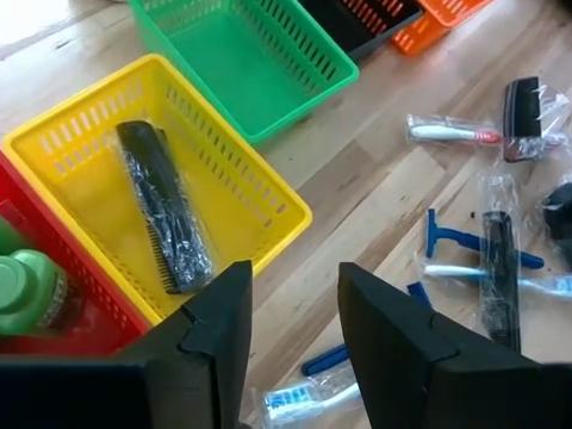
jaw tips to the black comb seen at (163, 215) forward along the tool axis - 15.2 cm.
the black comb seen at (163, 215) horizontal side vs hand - Left.
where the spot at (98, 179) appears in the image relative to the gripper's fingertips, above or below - Above.
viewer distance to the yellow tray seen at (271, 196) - 25.9 cm.
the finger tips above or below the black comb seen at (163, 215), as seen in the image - Below.
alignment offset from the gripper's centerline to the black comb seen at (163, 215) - 7.7 cm left and 3.3 cm down.
